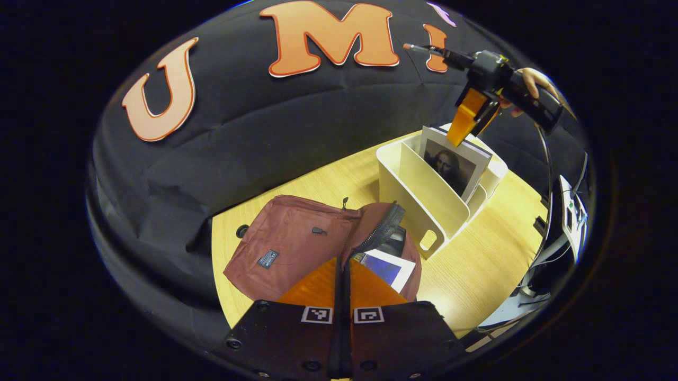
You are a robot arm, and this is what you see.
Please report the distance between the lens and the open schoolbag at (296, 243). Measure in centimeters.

Looks like 34.9 cm.

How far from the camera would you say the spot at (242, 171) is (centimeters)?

Roughly 43.1 cm.

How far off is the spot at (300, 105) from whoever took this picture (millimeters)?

Estimated at 358 mm.

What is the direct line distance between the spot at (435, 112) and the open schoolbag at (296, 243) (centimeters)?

Around 74.9 cm, point to point.

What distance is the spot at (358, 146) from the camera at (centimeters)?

About 56.9 cm.

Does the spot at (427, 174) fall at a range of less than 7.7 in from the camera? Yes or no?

No.

